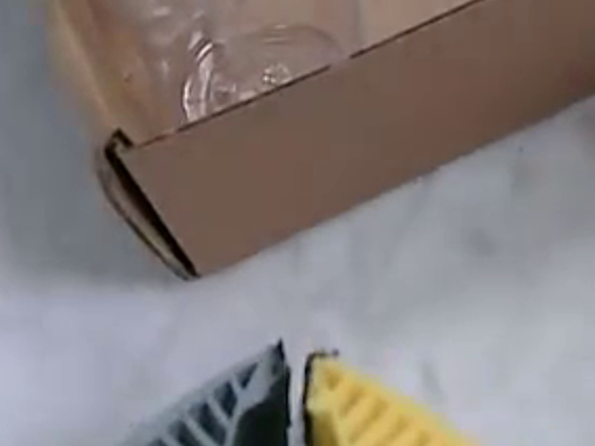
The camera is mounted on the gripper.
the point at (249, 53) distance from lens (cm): 20.6
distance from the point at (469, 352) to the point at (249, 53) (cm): 8.1
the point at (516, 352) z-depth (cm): 17.2
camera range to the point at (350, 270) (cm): 18.4
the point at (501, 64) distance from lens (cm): 16.9
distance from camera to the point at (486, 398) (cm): 16.9
